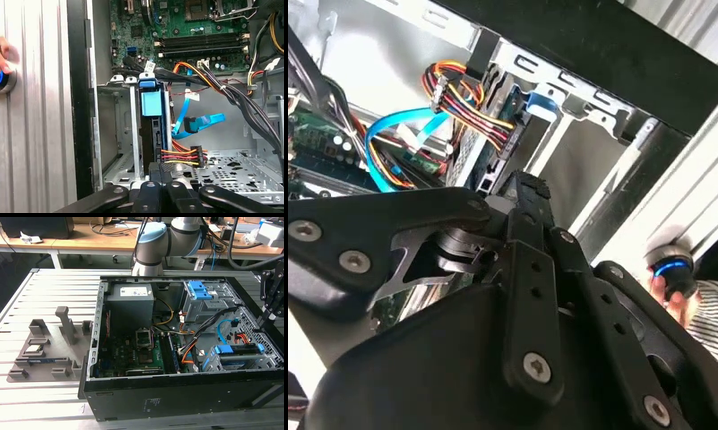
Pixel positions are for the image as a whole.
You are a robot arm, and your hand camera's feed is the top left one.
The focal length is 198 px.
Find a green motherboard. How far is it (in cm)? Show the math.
Location: (188, 19)
Edge pixels: (111, 24), (247, 24)
Size in pixels = 247 - 111 = 136 px
Physical size ≈ 24.5 cm
Distance = focal length · physical size / size in pixels = 198 · 24.5 / 136 = 35.7 cm
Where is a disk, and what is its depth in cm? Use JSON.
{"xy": [151, 141], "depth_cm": 22.5}
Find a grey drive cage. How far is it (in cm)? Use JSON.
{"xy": [119, 123], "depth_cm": 38.3}
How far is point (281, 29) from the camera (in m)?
0.346
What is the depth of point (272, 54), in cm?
34.6
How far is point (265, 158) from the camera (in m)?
0.315
